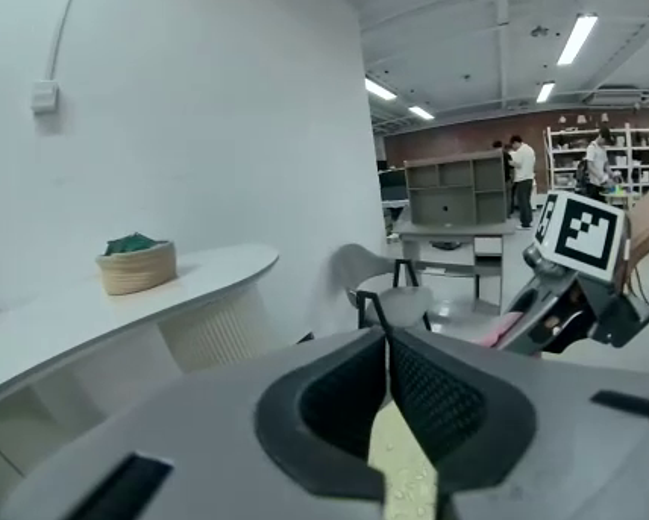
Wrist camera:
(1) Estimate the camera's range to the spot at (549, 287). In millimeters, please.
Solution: Roughly 150 millimeters
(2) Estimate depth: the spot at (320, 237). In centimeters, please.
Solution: Roughly 143.3 centimeters
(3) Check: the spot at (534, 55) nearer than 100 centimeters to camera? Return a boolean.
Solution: False
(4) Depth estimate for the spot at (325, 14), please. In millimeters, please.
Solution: Roughly 1146 millimeters
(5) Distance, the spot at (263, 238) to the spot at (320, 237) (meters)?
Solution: Roughly 0.403 meters
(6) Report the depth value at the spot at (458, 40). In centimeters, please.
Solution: Roughly 170.9 centimeters
